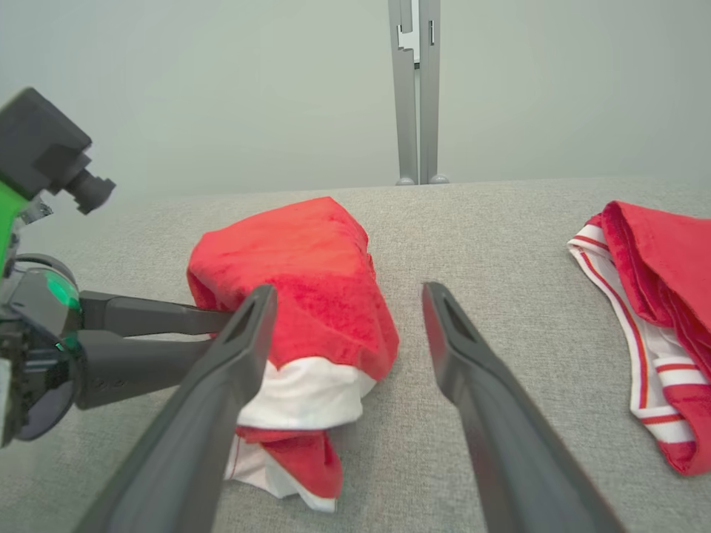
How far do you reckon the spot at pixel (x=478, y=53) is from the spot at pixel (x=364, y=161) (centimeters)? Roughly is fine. About 27 cm.
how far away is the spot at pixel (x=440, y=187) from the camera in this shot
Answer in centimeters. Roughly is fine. That's 44 cm.
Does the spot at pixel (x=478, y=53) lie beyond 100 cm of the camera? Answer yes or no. No
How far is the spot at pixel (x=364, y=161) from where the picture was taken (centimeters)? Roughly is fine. Depth: 74 cm.
